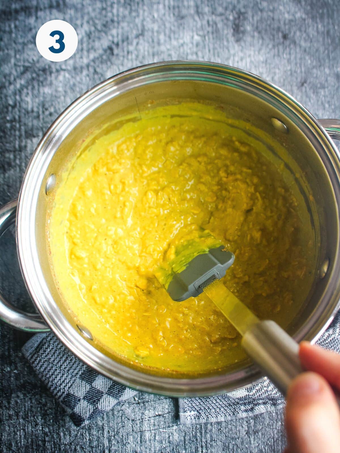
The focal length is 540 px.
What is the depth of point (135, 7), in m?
0.507
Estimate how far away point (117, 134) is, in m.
0.454
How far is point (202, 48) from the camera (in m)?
0.507
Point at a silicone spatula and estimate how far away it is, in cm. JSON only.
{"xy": [239, 314], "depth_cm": 36.9}
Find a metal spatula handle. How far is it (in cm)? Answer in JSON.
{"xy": [274, 352], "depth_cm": 30.4}
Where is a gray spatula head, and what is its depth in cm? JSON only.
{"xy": [200, 273], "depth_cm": 40.7}
